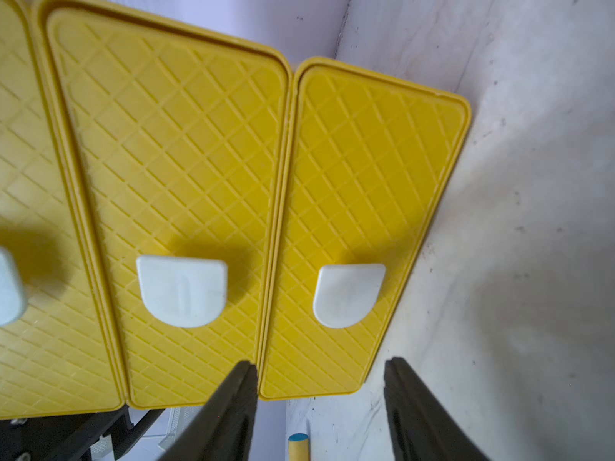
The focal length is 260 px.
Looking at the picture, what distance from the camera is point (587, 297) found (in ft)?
0.215

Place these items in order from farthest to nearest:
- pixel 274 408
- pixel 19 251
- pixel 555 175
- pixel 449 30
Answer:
pixel 274 408, pixel 449 30, pixel 19 251, pixel 555 175

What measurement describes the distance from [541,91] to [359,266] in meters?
0.089

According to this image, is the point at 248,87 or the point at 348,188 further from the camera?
the point at 348,188

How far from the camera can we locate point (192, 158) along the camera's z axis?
99 mm

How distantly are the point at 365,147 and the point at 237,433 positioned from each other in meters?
0.102

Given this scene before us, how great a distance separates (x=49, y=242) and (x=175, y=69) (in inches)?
3.20

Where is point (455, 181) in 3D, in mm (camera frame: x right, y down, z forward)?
(68, -21, 115)

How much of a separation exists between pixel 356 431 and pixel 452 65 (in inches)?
9.21

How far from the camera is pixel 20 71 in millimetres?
80

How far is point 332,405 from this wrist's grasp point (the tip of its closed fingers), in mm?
198

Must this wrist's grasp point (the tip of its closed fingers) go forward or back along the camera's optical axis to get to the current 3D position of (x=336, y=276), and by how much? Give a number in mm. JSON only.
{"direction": "forward", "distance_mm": 28}

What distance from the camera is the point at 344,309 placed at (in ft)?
0.436

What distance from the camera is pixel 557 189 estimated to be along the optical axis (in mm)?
74

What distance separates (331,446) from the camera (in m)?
0.252

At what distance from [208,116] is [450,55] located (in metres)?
0.119

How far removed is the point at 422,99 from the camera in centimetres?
9.8

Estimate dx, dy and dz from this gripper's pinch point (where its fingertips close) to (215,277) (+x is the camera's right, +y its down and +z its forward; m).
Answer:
(-0.045, -0.029, 0.022)

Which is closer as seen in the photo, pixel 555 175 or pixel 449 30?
pixel 555 175

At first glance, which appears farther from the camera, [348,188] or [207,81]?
[348,188]

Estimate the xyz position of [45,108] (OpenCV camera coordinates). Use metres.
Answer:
(-0.084, -0.037, 0.085)

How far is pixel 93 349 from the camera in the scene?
0.134m

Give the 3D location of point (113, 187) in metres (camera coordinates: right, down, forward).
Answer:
(-0.073, -0.015, 0.100)

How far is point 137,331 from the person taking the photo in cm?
13.5

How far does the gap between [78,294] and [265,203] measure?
0.090 metres

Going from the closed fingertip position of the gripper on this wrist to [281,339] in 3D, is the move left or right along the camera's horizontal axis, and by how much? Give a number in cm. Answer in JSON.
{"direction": "left", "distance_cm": 1.9}

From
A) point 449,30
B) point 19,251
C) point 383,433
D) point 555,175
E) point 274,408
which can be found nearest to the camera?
point 555,175
